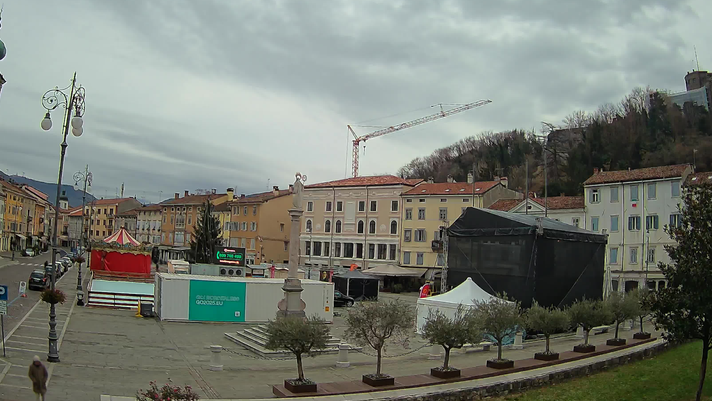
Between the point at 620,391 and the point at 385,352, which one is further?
the point at 385,352

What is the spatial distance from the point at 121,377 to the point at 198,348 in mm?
6242

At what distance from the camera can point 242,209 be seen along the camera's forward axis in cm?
7649

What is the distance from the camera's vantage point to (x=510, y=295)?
32.8m

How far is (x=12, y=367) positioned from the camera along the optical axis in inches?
636

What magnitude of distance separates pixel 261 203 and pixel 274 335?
5828 cm

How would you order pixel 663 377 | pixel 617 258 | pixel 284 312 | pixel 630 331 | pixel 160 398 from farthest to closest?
pixel 617 258, pixel 630 331, pixel 284 312, pixel 663 377, pixel 160 398

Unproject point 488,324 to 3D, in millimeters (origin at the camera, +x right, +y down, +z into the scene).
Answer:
(4425, 4168, 19679)

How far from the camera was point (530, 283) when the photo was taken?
31.5m

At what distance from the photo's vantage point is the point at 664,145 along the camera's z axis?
3192 inches

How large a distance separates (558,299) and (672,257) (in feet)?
58.5

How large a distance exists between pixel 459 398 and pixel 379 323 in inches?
119

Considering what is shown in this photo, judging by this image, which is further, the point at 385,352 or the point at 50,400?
the point at 385,352

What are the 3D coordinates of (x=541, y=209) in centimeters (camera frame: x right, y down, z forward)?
(1787, 87, 5679)

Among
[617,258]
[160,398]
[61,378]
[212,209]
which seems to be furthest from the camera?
[212,209]

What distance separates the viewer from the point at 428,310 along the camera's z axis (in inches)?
1021

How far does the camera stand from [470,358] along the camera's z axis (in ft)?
75.2

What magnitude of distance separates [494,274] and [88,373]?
2300 centimetres

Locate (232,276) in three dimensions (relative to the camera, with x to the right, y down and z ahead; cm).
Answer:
(-714, 436, 3307)

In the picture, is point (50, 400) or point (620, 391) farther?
point (620, 391)

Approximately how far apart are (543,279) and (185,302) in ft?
63.4

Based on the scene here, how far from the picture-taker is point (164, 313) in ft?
96.8

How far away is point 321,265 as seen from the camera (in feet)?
217
